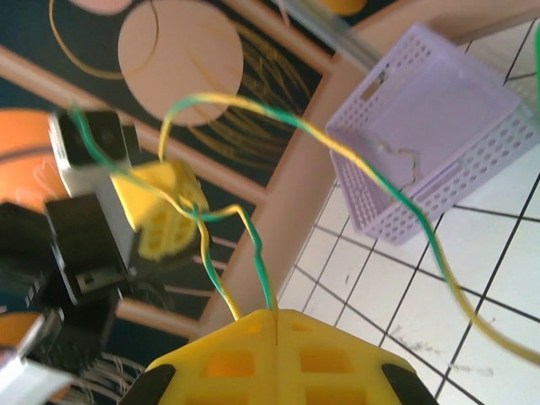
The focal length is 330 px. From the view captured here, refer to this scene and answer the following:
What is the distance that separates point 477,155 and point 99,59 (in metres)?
0.656

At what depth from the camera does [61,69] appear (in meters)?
0.610

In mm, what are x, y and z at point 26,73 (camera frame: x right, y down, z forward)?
(-437, -237, 593)

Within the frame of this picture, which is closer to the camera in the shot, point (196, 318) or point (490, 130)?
point (490, 130)

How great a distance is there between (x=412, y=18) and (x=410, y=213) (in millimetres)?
423

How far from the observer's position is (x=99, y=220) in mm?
222

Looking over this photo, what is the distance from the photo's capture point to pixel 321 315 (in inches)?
23.32

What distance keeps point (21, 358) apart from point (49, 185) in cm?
42.3

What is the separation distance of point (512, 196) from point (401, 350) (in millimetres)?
236

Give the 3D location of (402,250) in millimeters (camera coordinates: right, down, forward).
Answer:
(200, 66, 500)

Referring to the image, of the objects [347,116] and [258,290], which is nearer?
[347,116]

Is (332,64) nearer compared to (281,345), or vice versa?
(281,345)

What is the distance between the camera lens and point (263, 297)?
82.0 cm

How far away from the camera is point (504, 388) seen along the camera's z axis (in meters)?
0.321

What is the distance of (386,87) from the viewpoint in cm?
66.3

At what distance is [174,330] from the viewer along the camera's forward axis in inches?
29.98

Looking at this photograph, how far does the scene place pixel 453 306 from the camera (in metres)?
0.397

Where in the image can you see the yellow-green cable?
(257, 251)
